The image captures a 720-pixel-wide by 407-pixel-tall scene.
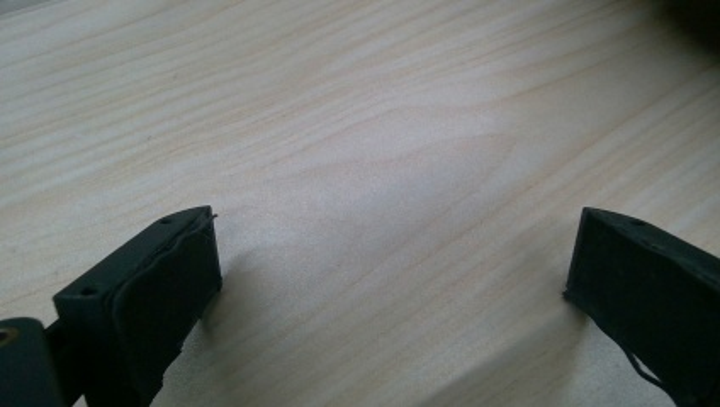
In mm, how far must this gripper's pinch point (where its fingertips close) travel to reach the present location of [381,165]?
19

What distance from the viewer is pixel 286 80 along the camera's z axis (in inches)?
5.11

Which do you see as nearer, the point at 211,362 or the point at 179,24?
the point at 211,362

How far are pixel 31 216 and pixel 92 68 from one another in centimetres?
5.8

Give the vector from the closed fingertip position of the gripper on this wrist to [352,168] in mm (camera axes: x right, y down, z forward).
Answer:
(-13, -17, 2)

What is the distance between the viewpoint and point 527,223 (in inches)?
4.17

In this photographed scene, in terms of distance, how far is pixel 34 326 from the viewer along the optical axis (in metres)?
0.05

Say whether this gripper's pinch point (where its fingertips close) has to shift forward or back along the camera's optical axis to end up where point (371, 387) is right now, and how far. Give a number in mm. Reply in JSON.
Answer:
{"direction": "back", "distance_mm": 24}

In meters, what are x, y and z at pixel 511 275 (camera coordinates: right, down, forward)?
(0.042, 0.020, 0.099)

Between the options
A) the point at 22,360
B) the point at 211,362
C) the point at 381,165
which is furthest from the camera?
the point at 381,165

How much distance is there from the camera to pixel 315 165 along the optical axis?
0.12 meters

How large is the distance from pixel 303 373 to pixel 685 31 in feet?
0.60

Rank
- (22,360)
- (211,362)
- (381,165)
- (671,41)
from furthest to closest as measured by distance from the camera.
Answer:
(671,41), (381,165), (211,362), (22,360)

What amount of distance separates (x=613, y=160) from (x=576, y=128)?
0.01 metres

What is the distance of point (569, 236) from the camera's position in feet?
0.34

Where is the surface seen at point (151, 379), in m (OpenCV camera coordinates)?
(-0.035, 0.030, 0.062)

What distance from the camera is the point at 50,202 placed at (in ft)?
0.36

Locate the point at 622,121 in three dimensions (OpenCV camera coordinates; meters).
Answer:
(0.088, -0.027, 0.121)

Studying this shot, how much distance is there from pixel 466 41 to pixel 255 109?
0.268 ft

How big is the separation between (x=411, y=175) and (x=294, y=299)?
0.164ft

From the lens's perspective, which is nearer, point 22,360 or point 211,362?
point 22,360

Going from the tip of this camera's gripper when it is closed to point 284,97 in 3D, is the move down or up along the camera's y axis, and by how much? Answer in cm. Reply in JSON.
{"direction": "up", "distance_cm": 4.3}

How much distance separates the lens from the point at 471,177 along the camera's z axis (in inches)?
4.43

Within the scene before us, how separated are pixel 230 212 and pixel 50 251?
5.1cm

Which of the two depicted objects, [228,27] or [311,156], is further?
[228,27]

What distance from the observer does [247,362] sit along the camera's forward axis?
0.297ft

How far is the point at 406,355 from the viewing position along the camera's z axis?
9.1cm
